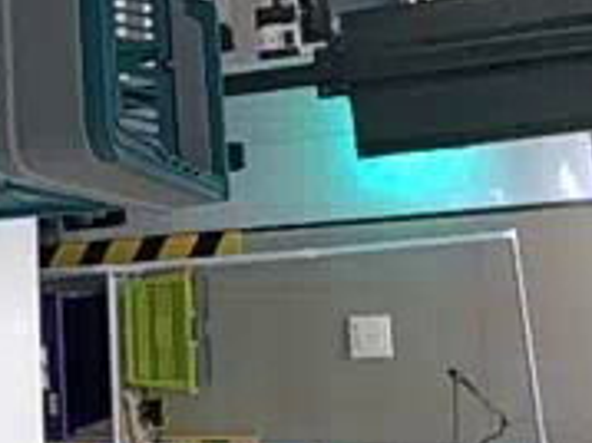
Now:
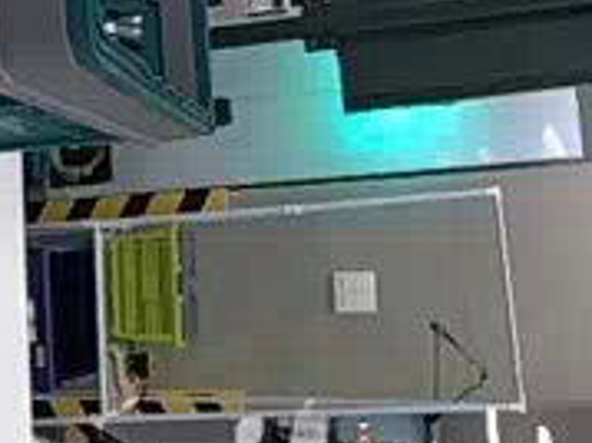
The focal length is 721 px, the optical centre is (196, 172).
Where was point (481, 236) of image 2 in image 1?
[498, 279]
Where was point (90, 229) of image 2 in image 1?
[104, 274]
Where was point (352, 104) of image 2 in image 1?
[365, 149]
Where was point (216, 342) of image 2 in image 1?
[230, 387]
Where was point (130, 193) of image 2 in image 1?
[143, 236]
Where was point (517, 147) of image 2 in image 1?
[531, 188]
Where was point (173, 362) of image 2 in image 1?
[186, 408]
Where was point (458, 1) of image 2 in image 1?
[469, 48]
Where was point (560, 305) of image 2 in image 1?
[580, 350]
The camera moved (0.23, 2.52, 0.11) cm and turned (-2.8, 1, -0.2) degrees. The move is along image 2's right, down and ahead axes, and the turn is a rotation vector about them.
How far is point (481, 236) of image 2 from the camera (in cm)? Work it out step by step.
Same point in image 1: (498, 279)
Lens distortion: small
Corrected for the turn = (498, 279) rotated by (2.8, -1, 0.2) degrees = (481, 244)
Disparity in y = 244 - 236 = 8 px, too small to triangulate
Estimated depth ≈ 216.9 cm
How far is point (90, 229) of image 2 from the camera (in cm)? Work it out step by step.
Same point in image 1: (104, 274)
Lens distortion: small
Corrected for the turn = (104, 274) rotated by (2.8, -1, 0.2) degrees = (91, 238)
Disparity in y = 238 - 229 = 9 px, too small to triangulate
Estimated depth ≈ 213.7 cm
